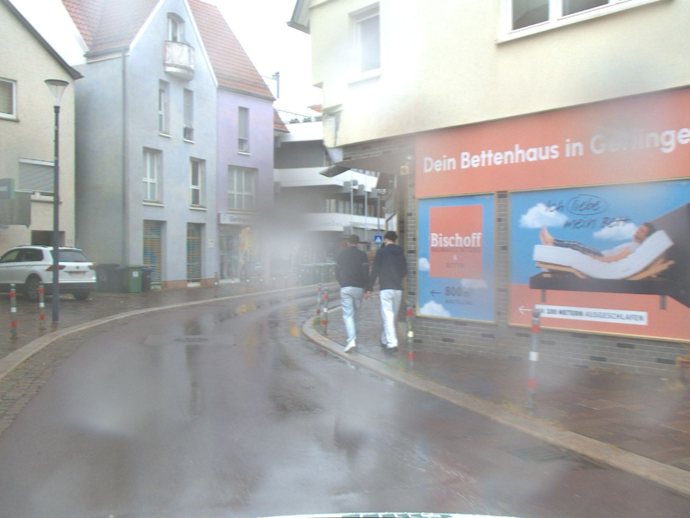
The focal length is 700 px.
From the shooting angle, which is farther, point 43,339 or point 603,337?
point 43,339

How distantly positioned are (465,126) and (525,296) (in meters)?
2.61

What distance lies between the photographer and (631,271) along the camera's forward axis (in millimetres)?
8649

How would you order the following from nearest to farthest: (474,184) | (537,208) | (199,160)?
(537,208) → (474,184) → (199,160)

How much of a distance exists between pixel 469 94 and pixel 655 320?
4.07 meters

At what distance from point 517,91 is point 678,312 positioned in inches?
140

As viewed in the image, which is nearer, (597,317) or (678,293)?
(678,293)

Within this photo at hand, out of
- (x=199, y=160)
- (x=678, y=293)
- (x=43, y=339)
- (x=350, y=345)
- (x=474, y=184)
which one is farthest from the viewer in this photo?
(x=199, y=160)

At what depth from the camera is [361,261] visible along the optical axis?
1141 cm

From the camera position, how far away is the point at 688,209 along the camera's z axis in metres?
7.99

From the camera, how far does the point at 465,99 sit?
10.3 m

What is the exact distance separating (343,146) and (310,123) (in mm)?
44822

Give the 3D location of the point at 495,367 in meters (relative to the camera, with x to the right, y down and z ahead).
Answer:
(2.20, 1.51, 10.11)

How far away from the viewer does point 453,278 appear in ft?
35.3

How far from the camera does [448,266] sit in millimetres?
10910

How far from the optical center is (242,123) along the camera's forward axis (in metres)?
35.5

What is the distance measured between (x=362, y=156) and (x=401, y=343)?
3.41 meters

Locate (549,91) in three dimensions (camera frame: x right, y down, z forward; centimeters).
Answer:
(275, -214, 927)

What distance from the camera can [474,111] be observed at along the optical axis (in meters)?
10.2

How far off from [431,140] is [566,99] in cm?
249

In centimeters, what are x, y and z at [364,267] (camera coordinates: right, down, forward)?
(32, 14, 1143)

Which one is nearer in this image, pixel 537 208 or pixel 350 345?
pixel 537 208

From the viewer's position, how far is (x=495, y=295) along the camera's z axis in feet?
33.5
